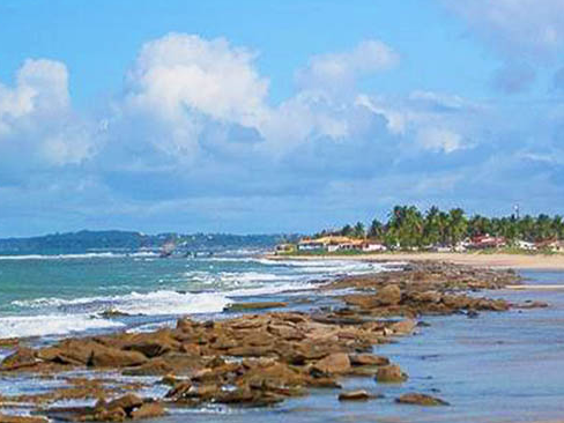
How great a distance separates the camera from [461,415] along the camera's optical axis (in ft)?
70.9

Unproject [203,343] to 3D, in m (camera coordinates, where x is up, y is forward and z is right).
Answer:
(-3.93, 36.53, -2.30)

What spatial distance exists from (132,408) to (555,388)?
8738mm

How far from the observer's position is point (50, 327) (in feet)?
155

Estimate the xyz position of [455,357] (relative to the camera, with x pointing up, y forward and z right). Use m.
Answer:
(-4.05, 33.63, 4.84)

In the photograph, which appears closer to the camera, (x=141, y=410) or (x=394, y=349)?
(x=141, y=410)

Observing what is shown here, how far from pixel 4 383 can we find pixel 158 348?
650 centimetres

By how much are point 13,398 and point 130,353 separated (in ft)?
26.2

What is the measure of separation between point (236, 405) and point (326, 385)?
3.19m

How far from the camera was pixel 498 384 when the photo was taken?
26.5 meters

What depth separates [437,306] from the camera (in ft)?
190

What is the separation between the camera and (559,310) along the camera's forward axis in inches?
2176

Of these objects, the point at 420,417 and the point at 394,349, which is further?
the point at 394,349

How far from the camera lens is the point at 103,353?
32.7 meters

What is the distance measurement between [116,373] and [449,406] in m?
10.9

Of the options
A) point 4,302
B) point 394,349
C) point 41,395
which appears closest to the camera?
point 41,395

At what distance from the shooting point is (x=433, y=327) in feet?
153

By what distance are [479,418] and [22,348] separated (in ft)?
57.2

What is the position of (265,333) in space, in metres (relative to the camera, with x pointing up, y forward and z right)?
(-3.95, 39.75, -0.52)

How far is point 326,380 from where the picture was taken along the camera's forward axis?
2762 centimetres

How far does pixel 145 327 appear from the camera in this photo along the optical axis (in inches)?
1861

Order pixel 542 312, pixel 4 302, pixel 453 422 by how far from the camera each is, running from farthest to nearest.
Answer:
pixel 4 302
pixel 542 312
pixel 453 422
